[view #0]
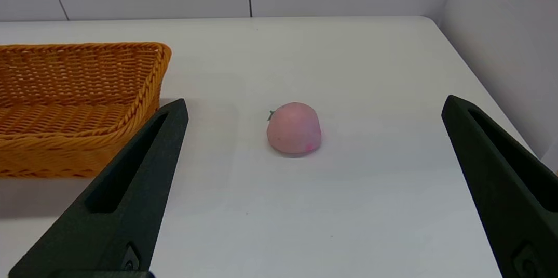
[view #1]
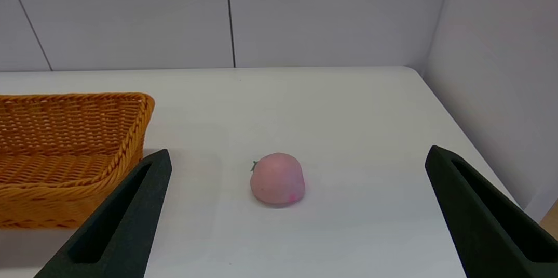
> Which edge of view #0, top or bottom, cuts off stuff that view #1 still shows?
top
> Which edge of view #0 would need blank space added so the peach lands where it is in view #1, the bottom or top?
top
